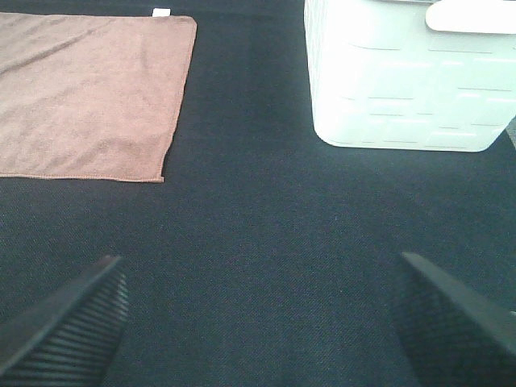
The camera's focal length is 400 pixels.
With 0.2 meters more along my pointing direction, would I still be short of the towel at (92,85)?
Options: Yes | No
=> Yes
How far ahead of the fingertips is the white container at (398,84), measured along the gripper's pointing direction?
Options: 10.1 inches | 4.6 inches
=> 10.1 inches
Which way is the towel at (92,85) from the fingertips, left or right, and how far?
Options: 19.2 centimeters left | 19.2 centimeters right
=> 19.2 centimeters left
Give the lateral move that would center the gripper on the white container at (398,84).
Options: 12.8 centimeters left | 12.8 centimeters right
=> 12.8 centimeters right
